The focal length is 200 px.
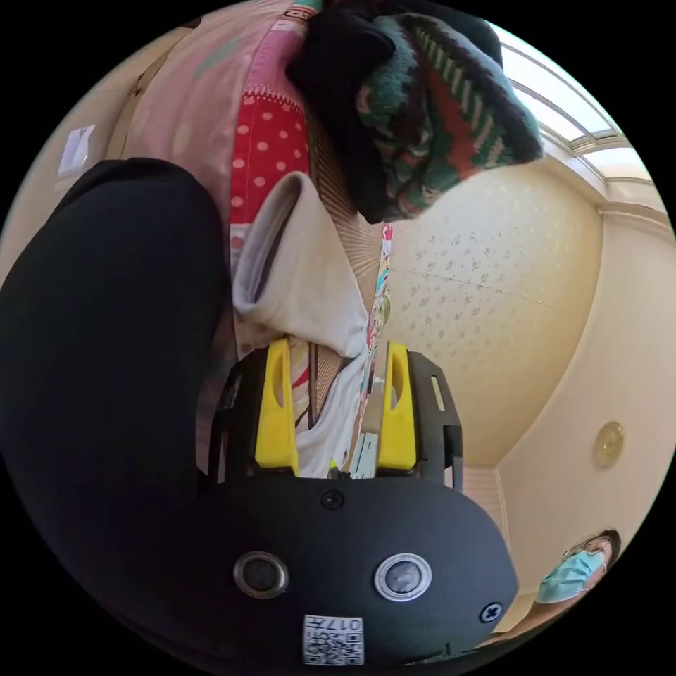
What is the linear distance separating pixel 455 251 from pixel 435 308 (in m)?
0.65

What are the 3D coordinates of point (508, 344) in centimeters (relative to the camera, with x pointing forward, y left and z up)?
(193.6, -204.5, 0.1)

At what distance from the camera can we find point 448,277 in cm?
182.3

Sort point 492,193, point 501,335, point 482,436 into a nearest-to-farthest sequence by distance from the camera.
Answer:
1. point 492,193
2. point 501,335
3. point 482,436

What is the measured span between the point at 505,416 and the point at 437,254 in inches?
107.84

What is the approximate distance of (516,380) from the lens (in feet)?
6.90

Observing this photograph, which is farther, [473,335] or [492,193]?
[473,335]

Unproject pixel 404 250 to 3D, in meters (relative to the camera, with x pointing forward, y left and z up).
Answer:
(1.814, -0.632, 0.952)

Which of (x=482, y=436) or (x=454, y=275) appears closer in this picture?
(x=454, y=275)

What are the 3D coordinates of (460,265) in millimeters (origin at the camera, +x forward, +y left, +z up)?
(1723, -1209, 813)

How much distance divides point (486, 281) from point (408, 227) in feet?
3.31

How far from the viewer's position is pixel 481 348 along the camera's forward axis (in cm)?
206.9

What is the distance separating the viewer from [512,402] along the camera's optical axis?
2.28 metres

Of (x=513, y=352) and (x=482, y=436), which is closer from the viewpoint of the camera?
(x=513, y=352)

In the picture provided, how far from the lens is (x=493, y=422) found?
2543mm

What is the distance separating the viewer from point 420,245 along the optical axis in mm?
1747

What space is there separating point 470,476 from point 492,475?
0.54 meters

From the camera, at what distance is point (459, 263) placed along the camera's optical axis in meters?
1.72

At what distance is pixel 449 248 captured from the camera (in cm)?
167.8

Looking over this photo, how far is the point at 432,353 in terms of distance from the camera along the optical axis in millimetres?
2280

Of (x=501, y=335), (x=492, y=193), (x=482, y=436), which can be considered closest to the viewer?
(x=492, y=193)

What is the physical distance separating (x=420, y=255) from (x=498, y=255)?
0.85 m

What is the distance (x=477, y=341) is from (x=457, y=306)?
0.53 meters
